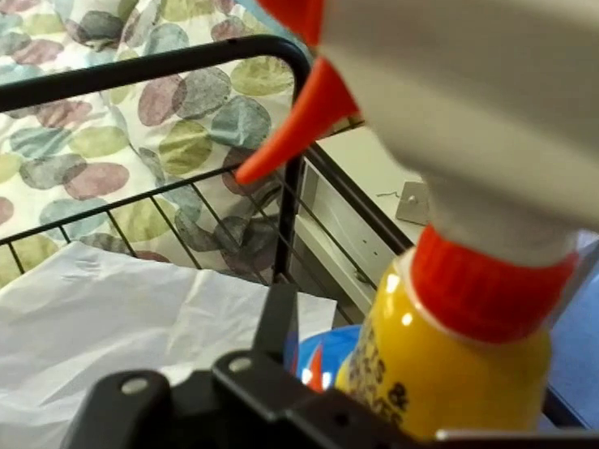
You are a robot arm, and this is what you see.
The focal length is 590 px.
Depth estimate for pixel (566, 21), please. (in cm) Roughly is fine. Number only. 9
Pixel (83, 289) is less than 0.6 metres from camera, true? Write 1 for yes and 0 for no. 1
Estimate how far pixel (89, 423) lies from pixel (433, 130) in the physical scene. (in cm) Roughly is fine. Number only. 8
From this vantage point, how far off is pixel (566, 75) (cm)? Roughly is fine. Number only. 9
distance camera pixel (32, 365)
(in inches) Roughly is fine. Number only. 12
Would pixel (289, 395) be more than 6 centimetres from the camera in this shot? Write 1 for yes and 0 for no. 1
